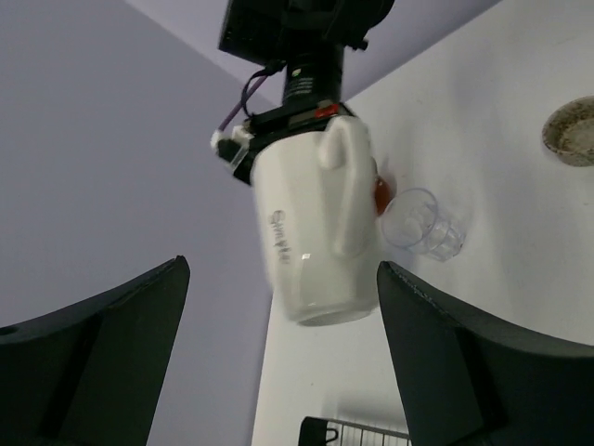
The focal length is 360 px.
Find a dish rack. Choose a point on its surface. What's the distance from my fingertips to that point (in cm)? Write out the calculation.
Where the fingertips would meet: pixel (281, 268), depth ≈ 14.9 cm
Dish rack: pixel (318, 431), depth ≈ 51.4 cm
Forward = object depth - fingertip depth = 51.4 - 14.9 = 36.5 cm
Right of the fingertips ≈ 3.9 cm
Down from the fingertips ≈ 27.6 cm
Distance = √(forward² + right² + down²) = √(36.5² + 3.9² + 27.6²) = 45.9 cm
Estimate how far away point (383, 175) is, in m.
0.660
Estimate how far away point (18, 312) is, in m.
0.489
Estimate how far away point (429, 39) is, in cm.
71.9
